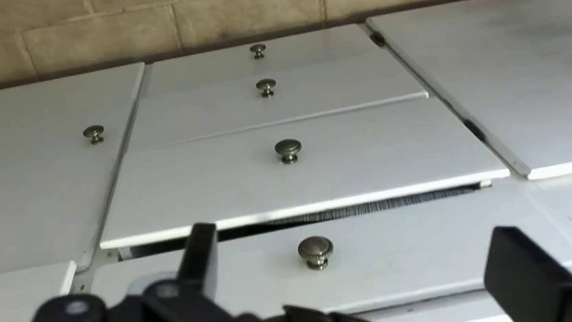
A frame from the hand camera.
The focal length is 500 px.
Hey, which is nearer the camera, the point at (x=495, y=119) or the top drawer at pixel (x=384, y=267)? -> The top drawer at pixel (x=384, y=267).
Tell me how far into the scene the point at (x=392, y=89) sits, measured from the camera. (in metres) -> 0.705 m.
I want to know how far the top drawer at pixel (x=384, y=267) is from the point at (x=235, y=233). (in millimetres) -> 156 mm.
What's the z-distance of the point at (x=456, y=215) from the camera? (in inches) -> 18.1 in.
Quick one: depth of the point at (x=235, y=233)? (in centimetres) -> 49.7 cm.
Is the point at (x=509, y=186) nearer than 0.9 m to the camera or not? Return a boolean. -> True
